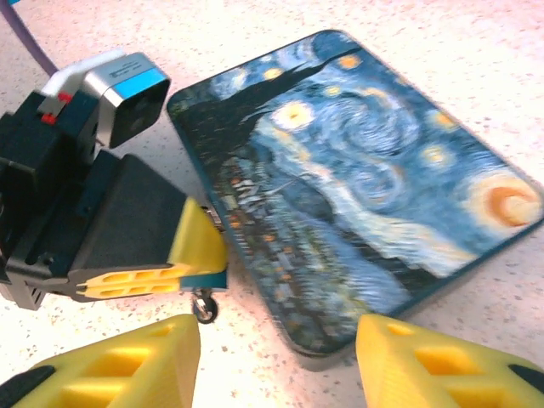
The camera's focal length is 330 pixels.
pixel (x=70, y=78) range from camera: 5.9 in
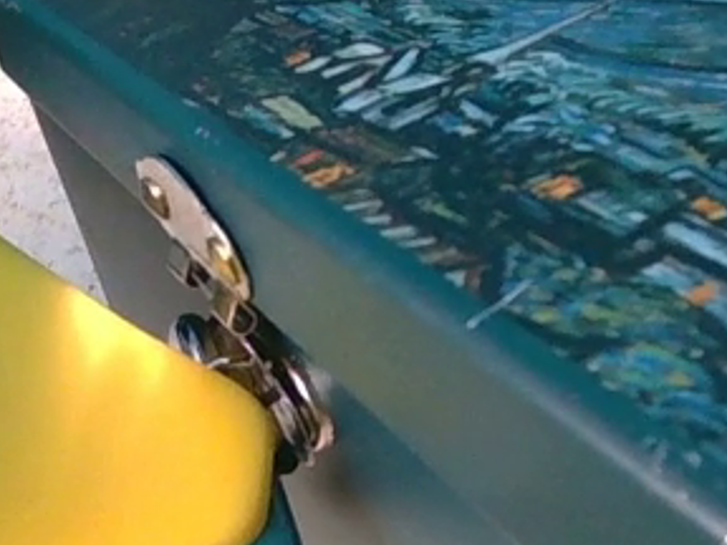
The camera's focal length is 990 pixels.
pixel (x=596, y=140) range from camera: 3.3 in
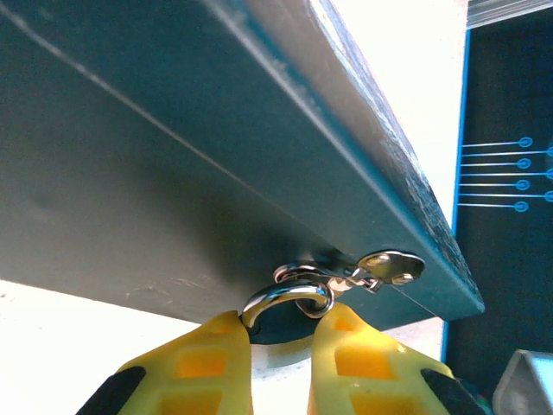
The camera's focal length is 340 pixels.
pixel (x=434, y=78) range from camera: 18.3 in
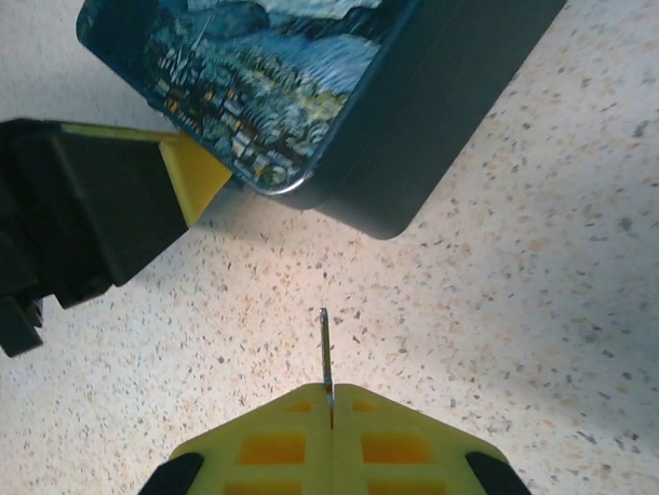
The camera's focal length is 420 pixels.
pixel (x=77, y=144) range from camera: 5.5 in
